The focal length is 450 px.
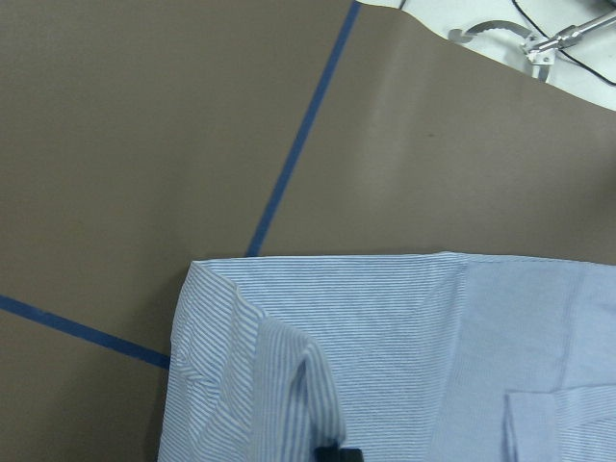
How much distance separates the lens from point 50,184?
0.37 meters

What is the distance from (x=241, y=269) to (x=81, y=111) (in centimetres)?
19.8

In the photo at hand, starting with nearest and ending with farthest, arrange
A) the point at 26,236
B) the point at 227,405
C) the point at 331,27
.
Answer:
the point at 227,405 < the point at 26,236 < the point at 331,27

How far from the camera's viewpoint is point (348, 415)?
368mm

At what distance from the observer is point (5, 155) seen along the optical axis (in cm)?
37.2

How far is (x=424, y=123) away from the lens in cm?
45.2

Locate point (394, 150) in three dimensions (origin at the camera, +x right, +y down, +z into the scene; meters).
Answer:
(0.084, -0.081, 0.439)

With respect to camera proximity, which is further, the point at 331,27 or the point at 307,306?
the point at 331,27

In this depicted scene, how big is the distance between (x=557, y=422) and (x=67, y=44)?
0.56 metres

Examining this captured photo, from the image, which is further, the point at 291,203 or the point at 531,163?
the point at 531,163

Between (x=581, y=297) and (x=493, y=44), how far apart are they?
38.7 centimetres

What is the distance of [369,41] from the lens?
465 mm

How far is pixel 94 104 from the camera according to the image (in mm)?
396

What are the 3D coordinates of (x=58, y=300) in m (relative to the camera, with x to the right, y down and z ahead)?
(-0.197, 0.053, 0.352)

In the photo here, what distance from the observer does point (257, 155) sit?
41.2 centimetres

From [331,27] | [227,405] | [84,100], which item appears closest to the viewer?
[227,405]

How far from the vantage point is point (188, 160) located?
15.72 inches

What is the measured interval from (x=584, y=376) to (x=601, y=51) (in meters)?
0.50

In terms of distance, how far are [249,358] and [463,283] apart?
254mm

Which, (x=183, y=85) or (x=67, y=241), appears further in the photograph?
(x=183, y=85)

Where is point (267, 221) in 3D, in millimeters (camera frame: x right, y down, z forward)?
(-37, -11, 399)

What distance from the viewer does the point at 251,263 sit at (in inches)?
15.11

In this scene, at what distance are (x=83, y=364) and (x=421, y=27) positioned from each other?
1.504 feet
